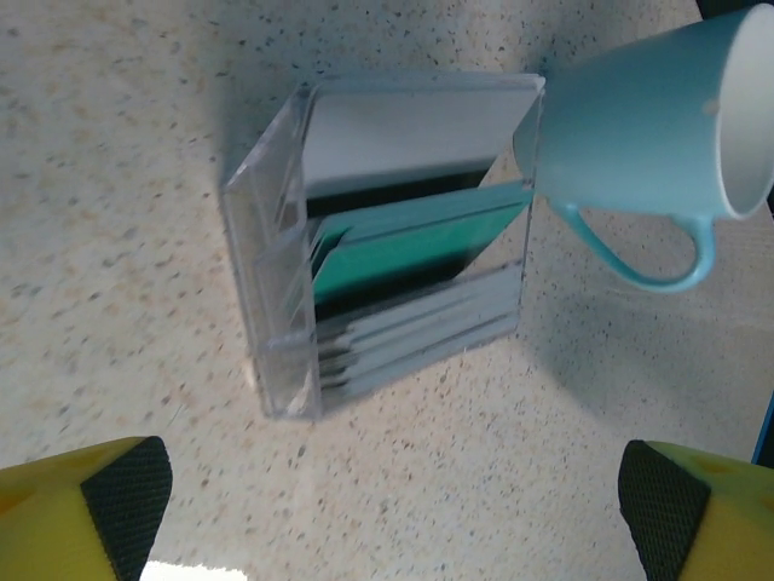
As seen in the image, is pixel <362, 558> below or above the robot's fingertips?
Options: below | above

below

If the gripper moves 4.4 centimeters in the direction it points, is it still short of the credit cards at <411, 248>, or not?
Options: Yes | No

Yes

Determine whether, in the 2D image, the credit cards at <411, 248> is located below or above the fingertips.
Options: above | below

above

